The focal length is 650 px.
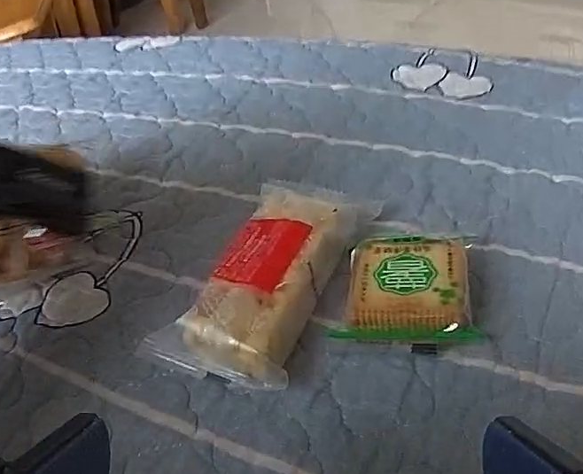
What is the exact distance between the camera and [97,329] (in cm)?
25.6

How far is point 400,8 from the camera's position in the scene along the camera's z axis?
6.974 ft

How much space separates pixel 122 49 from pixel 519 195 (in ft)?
1.257

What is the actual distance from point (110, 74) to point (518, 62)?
301 mm

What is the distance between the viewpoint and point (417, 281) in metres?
0.227

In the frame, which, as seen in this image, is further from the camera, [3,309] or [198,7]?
[198,7]

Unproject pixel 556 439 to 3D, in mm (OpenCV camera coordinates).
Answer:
(82, 61, 186)

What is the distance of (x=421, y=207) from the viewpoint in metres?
0.296

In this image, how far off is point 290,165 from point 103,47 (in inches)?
12.03

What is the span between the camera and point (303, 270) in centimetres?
22.9

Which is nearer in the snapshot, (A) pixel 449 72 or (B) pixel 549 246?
(B) pixel 549 246

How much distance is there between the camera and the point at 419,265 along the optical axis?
232 millimetres

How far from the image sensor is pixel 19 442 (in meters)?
0.211

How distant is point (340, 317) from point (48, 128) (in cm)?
28.6

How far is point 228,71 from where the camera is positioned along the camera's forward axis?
1.504ft

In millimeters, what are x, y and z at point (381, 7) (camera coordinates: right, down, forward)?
(300, -782, 2148)

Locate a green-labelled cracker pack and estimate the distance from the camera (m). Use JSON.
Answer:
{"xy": [408, 281], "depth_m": 0.228}

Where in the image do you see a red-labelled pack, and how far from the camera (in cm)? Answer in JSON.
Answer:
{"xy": [260, 285], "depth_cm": 22.1}
